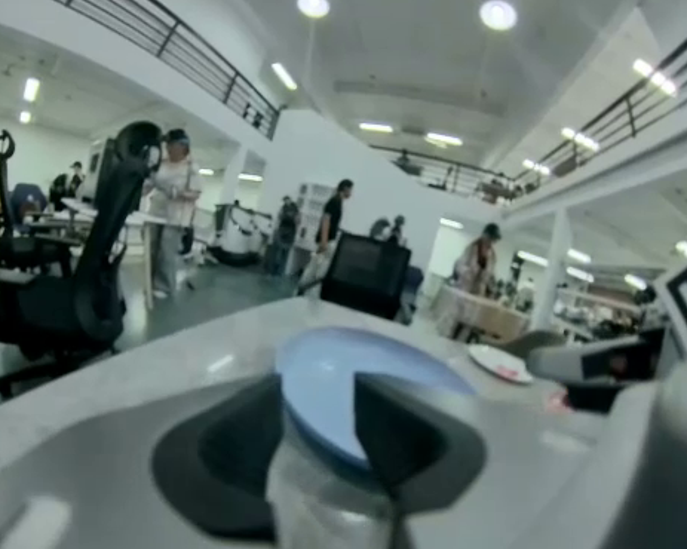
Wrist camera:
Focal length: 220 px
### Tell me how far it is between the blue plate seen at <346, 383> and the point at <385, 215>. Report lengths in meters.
~4.03 metres

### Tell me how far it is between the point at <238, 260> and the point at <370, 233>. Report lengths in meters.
~2.38 metres

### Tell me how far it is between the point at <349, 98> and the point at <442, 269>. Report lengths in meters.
~6.16 metres

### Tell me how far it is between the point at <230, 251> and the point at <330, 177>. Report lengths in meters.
~2.31 metres

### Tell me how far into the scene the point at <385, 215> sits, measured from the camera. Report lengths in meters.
~4.03 metres

